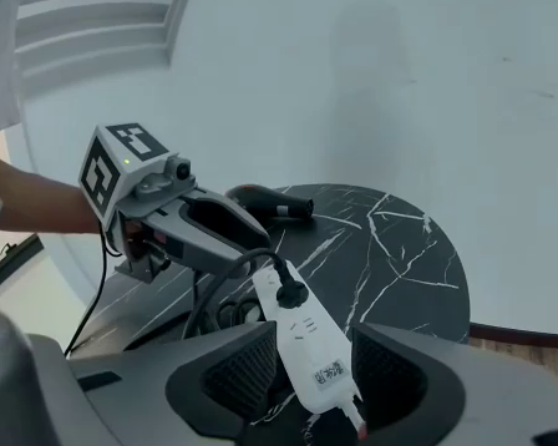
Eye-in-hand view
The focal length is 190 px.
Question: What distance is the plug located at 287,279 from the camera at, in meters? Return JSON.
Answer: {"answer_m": 0.189}

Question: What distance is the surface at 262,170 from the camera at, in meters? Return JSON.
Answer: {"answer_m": 0.827}

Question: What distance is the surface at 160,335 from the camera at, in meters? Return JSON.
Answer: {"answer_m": 0.219}

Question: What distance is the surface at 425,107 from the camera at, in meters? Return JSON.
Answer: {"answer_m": 0.367}

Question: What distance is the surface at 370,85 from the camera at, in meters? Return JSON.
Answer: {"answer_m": 0.436}

